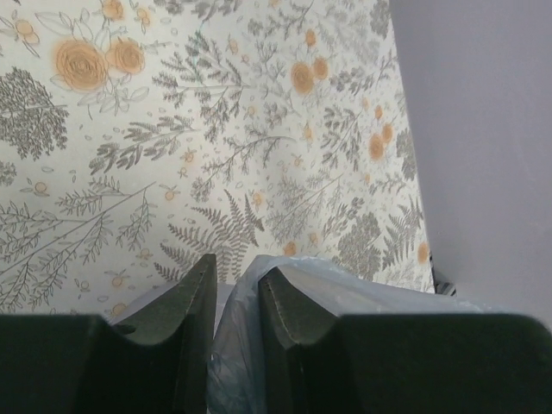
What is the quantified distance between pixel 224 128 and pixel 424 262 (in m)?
0.49

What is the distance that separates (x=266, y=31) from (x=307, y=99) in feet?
0.31

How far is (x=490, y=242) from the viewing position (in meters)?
0.71

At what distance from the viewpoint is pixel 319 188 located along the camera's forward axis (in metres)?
0.49

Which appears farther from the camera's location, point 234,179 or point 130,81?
point 234,179

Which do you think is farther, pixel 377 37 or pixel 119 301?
pixel 377 37

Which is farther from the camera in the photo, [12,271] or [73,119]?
[73,119]

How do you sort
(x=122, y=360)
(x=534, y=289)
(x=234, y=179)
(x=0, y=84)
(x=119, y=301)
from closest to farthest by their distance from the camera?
(x=122, y=360) < (x=0, y=84) < (x=119, y=301) < (x=234, y=179) < (x=534, y=289)

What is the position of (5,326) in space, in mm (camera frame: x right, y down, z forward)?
(-25, 11, 31)

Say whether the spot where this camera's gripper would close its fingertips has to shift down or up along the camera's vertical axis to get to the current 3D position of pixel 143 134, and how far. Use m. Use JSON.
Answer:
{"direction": "up", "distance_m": 0.083}

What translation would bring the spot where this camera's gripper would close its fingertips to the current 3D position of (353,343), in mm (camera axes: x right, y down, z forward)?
(24, -5, -107)

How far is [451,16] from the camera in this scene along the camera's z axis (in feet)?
2.00

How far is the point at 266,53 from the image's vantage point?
16.29 inches

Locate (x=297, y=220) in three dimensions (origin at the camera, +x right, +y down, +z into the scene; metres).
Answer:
(0.026, 0.016, 0.457)

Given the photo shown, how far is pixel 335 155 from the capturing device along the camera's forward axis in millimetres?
506

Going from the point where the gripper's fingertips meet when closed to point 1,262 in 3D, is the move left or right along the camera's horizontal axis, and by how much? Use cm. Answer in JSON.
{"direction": "left", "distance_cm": 17.7}

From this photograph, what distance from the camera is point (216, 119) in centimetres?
36.9

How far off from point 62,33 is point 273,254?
0.29m

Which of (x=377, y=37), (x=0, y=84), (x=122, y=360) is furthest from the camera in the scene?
(x=377, y=37)

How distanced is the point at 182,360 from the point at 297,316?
0.088 feet

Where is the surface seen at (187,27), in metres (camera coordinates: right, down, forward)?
(-0.084, -0.169, 0.343)

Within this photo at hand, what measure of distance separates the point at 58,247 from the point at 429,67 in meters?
0.63

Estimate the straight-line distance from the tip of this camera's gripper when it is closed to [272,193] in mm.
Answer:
280

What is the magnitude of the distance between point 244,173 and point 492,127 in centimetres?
46.3

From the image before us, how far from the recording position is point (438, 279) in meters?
0.80

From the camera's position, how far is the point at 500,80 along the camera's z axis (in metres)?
0.60

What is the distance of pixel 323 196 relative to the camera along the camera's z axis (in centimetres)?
49.2
